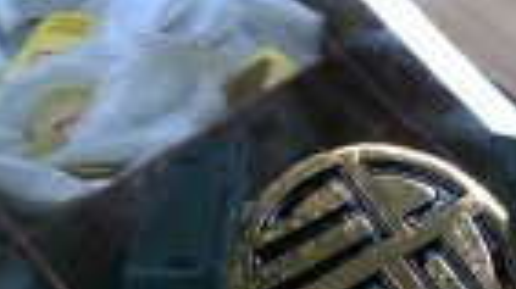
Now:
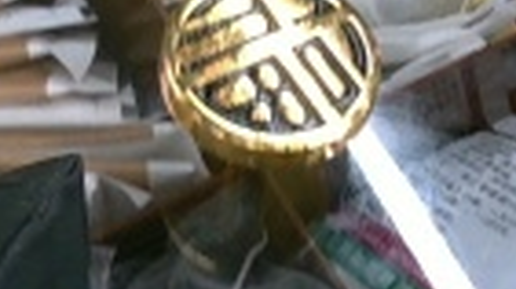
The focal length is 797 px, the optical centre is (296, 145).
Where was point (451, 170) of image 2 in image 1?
hidden
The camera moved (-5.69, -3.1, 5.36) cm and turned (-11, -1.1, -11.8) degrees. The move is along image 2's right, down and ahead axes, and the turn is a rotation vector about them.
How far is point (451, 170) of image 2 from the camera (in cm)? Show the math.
Same point in image 1: hidden, so can't triangulate
Depth ≈ 18.4 cm
